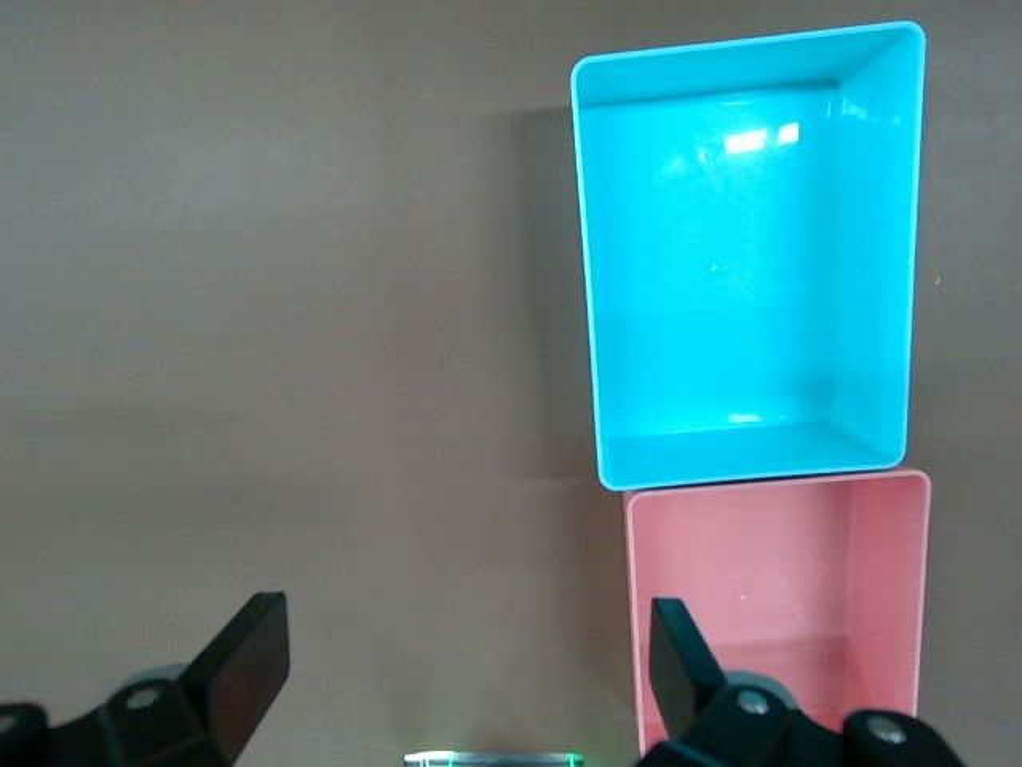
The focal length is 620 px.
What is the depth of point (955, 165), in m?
0.52
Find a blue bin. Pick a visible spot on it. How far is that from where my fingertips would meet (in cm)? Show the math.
Where the fingertips would meet: at (474, 611), depth ~ 16.4 cm
Blue bin: at (751, 166), depth ~ 52.7 cm
Ahead = object depth - fingertip depth = 52.7 - 16.4 = 36.3 cm
Right of the fingertips ~ 21.4 cm
Down from the fingertips ~ -24.8 cm
Distance = sqrt(ahead**2 + right**2 + down**2) = sqrt(36.3**2 + 21.4**2 + (-24.8)**2) = 48.9 cm
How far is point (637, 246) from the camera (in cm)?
54.5
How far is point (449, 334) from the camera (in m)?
0.57
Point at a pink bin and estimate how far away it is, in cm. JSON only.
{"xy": [796, 574], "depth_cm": 60.4}
